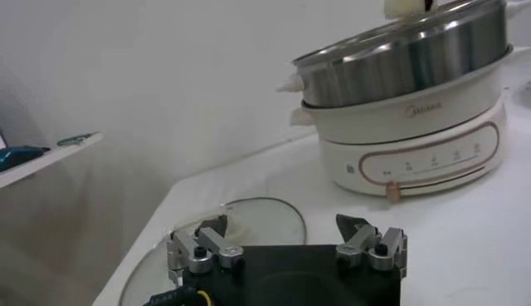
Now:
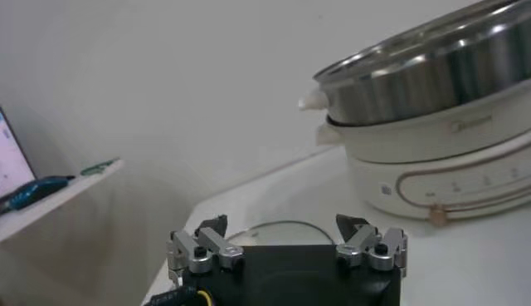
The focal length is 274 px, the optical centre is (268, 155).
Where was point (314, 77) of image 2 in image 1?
[293, 62]
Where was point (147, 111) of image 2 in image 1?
[128, 86]
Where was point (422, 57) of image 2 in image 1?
[388, 46]
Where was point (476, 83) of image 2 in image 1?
[432, 72]
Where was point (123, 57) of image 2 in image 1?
[105, 29]
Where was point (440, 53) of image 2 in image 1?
[403, 43]
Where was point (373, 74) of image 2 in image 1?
[345, 59]
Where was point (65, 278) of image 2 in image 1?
[37, 252]
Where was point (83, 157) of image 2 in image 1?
[60, 129]
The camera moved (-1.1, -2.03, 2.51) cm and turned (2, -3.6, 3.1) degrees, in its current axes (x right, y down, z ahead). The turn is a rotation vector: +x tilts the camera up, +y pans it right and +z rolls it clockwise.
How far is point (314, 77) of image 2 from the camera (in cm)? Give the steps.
In image 1: (293, 62)
Lens distortion: small
With the camera's turn undone = (293, 62) rotated by (-2, 3.6, -3.1) degrees = (305, 70)
Shift in x = 305 - 314 = -9 px, too small to triangulate
Depth by eye ~ 42.2 cm
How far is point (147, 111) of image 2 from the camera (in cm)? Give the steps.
In image 1: (128, 86)
Lens distortion: small
With the camera's turn undone = (128, 86) rotated by (-2, 3.6, -3.1) degrees = (147, 105)
Shift in y = 105 - 111 = -6 px, too small to triangulate
Depth by eye ~ 73.1 cm
